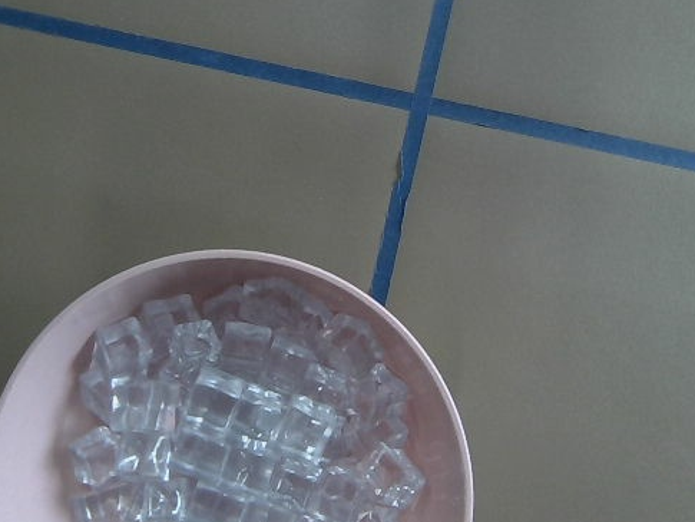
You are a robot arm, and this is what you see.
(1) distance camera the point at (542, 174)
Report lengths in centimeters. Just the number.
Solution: 36.8
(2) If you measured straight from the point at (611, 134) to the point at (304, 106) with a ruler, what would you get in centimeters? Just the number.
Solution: 17.1
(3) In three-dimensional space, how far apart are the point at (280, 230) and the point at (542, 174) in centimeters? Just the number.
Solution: 14.9
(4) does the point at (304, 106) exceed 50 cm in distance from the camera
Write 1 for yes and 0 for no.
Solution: 0
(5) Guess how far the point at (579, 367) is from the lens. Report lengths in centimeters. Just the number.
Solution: 37.1
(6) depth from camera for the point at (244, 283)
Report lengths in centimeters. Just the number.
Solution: 32.5
